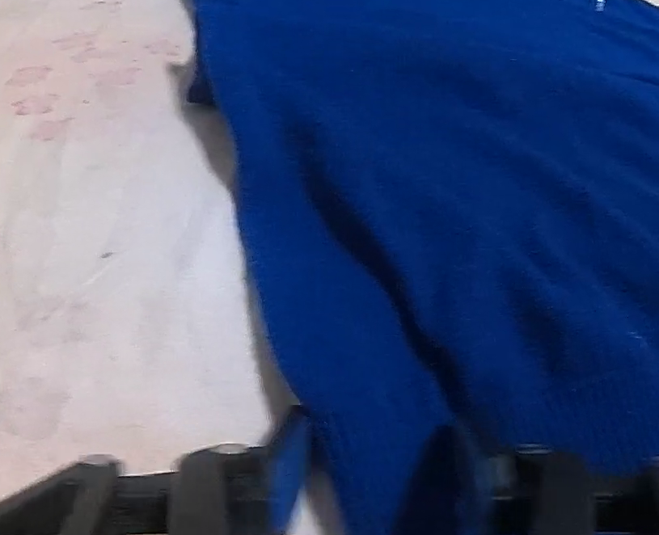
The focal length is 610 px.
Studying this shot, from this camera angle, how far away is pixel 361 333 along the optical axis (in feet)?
0.56

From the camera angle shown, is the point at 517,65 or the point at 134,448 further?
the point at 517,65

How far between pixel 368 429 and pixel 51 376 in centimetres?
9.0

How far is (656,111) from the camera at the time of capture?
273mm

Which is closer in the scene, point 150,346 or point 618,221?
point 150,346

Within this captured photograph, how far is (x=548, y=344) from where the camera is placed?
0.556 ft

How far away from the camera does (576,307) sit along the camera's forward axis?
18.2cm

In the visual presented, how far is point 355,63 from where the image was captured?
26.0 centimetres

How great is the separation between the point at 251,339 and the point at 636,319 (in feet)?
0.42

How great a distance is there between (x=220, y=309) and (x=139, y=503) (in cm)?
9.8

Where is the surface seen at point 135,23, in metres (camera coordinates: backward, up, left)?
(-0.301, 0.133, 0.108)

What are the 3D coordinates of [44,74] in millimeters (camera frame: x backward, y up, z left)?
(-259, 92, 139)

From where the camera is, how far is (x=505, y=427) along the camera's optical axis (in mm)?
150

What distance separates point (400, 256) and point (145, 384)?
3.43 inches

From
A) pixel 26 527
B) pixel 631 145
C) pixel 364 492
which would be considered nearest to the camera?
pixel 26 527

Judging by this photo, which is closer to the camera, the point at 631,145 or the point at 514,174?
the point at 514,174

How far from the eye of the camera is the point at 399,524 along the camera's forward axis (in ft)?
0.43

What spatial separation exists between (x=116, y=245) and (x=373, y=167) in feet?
0.30

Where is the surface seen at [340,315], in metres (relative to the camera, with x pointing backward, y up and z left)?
(-0.176, -0.014, -0.003)

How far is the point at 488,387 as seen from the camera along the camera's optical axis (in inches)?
6.20

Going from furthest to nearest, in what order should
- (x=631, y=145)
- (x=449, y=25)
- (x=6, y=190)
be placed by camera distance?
(x=449, y=25)
(x=631, y=145)
(x=6, y=190)

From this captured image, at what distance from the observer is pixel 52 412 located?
0.495 ft

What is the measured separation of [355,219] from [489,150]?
73mm
